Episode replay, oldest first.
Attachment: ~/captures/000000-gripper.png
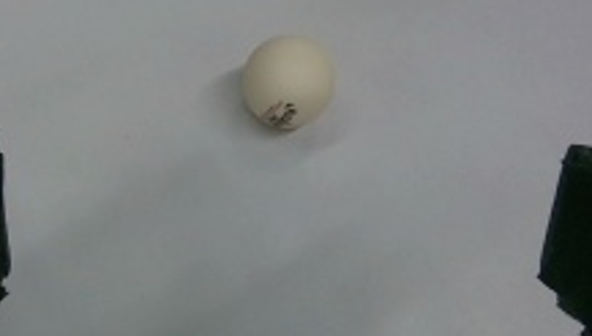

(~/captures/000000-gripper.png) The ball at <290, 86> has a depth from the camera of 24.6 cm.
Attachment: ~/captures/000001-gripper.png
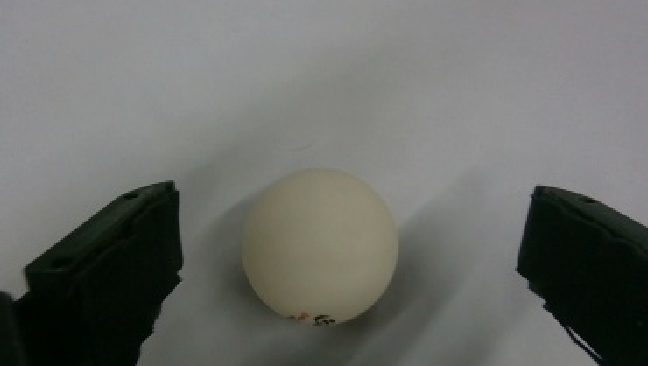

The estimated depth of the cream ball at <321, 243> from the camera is 8.4 cm.
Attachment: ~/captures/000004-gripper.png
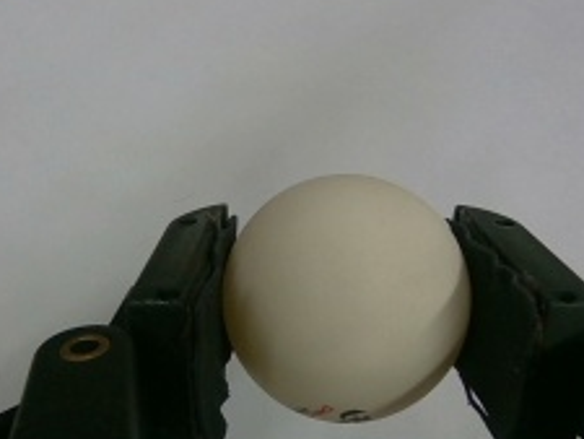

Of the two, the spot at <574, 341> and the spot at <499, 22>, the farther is the spot at <499, 22>.
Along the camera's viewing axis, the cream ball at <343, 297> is 6.9 cm out.
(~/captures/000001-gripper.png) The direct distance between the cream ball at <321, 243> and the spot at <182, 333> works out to 5.6 cm.
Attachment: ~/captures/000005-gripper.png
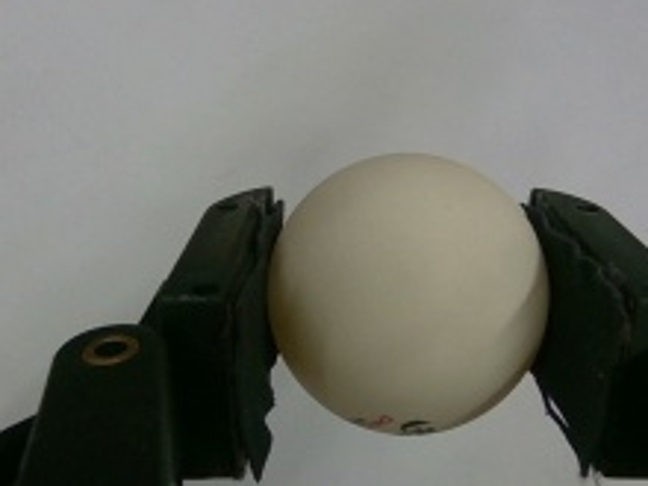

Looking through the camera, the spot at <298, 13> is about 28.1 cm away.
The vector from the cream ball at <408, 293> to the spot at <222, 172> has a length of 19.0 cm.
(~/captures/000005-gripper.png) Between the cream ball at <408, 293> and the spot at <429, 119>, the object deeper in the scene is the spot at <429, 119>.
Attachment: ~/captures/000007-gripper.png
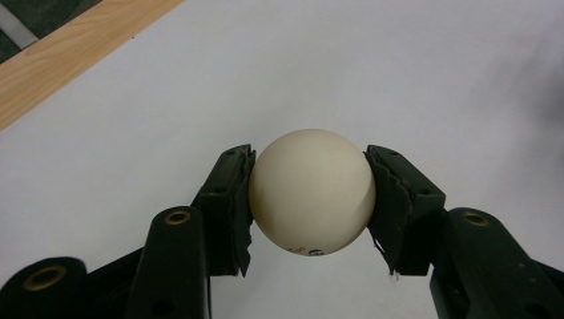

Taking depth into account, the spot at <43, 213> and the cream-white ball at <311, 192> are 24.6 cm apart.
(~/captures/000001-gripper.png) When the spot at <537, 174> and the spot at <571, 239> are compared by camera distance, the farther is the spot at <537, 174>.
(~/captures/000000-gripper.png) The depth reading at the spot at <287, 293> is 23.5 cm.
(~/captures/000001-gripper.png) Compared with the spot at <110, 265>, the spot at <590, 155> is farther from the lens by 7.2 cm.
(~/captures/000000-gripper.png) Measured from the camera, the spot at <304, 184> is 26.1 cm away.
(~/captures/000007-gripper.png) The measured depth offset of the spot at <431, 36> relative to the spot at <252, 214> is 21.4 cm.
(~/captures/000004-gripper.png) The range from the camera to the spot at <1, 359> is 19.2 cm.
